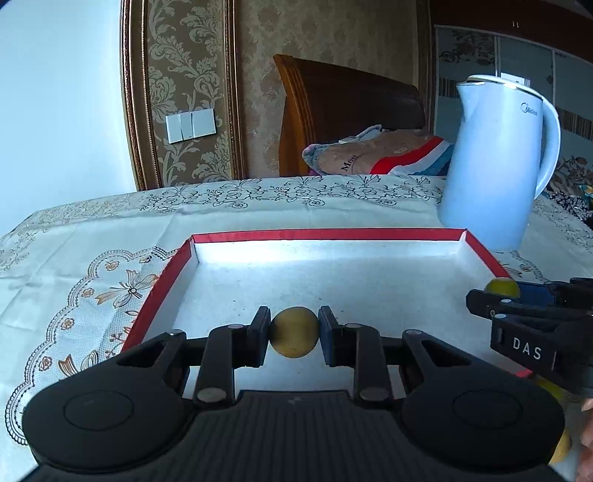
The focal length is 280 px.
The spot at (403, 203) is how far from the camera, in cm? 44.2 centimeters
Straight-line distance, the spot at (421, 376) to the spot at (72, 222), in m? 0.582 meters
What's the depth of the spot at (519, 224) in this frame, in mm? 298 millimeters
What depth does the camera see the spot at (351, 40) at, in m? 1.307 meters
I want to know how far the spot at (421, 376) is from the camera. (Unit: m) 0.066 meters
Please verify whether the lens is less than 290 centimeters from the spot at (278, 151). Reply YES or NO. YES
